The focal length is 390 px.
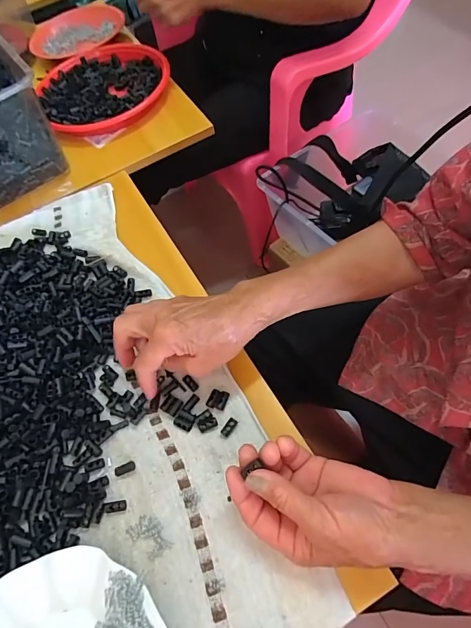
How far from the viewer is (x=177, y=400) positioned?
396 millimetres

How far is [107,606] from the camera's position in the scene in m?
0.311

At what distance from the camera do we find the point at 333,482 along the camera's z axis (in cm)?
31.0

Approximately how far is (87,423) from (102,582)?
0.139m

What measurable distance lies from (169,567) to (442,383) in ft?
1.070

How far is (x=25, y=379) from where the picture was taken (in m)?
0.395

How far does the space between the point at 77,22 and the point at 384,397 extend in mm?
943

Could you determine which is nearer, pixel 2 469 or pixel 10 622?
pixel 10 622

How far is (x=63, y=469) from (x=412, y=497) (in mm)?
310

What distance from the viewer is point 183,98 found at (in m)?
0.648

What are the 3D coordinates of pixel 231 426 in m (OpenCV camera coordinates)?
(-0.004, 0.109, 0.376)

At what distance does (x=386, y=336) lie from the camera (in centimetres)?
47.8

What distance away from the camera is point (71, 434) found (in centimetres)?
38.7

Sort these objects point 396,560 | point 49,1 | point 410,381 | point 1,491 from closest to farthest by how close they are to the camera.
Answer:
point 396,560 < point 1,491 < point 410,381 < point 49,1

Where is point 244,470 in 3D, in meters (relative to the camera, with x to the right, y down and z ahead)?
(0.007, 0.124, 0.308)

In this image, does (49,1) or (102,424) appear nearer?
(102,424)

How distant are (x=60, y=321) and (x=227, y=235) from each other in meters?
0.817

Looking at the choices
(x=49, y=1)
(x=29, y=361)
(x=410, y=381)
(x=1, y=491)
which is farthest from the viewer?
(x=49, y=1)

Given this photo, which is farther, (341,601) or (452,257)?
(452,257)

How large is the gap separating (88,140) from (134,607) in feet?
2.077

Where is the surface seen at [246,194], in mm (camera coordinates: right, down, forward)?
(26, -269, 873)

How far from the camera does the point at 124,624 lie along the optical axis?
301mm

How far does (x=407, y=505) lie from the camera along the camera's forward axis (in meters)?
0.287
